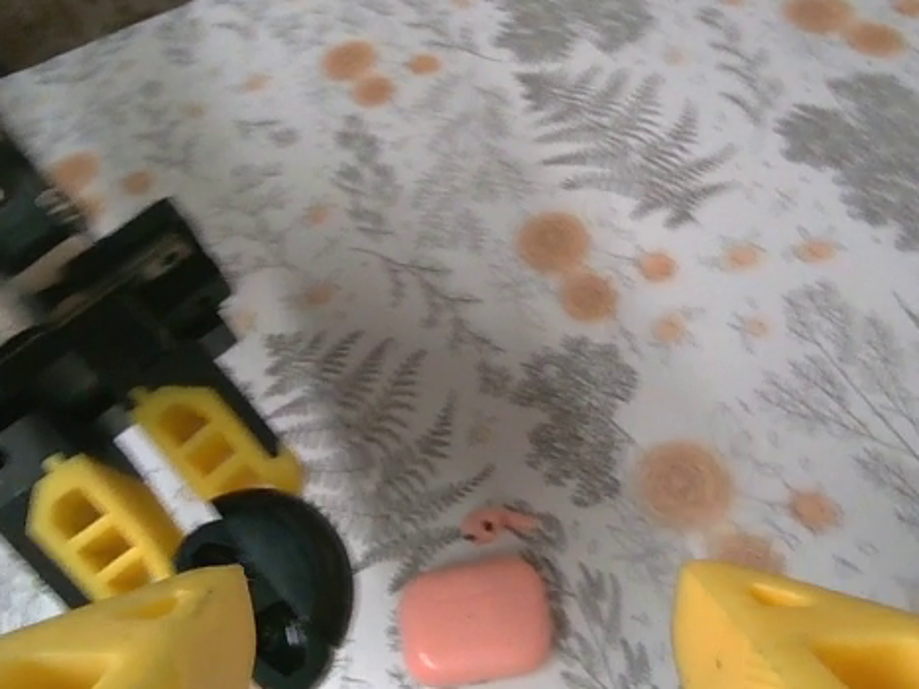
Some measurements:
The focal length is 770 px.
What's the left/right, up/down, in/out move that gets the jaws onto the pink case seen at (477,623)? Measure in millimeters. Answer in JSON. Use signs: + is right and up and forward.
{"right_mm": 9, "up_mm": -166, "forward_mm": 149}
